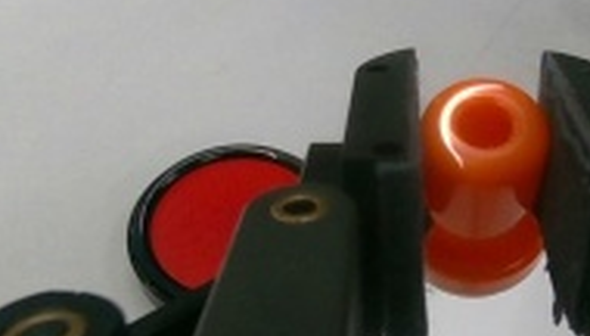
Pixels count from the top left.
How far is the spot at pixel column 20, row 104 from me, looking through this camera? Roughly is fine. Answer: Approximately 0.28 m.
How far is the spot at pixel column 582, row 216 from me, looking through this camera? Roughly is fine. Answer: Approximately 0.08 m.
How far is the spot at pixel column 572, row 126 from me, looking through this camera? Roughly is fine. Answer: Approximately 0.09 m.
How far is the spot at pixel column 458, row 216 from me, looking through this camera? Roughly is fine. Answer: Approximately 0.10 m.
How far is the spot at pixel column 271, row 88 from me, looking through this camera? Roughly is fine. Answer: Approximately 0.29 m.
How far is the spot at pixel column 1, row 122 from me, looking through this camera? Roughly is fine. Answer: Approximately 0.27 m.
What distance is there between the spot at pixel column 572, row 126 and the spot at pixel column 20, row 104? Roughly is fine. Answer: Approximately 0.24 m.
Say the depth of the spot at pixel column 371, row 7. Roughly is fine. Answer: Approximately 0.32 m.
